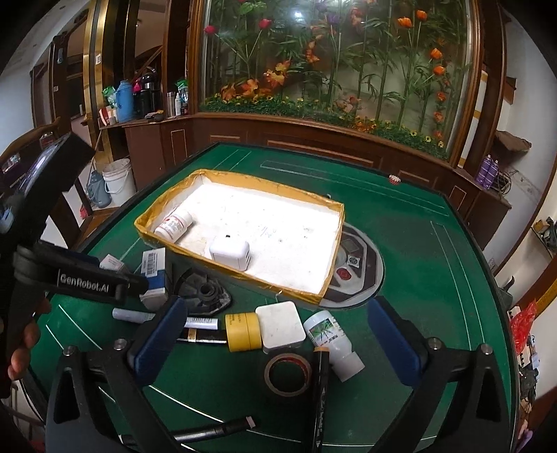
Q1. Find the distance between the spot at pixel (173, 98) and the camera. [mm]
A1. 1177

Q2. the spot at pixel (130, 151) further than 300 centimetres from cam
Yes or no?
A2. No.

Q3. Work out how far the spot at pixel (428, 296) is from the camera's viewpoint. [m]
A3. 0.270

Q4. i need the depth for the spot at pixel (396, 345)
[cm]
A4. 7.0

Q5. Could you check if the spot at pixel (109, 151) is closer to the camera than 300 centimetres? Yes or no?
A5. Yes.

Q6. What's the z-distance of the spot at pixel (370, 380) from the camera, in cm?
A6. 18.0

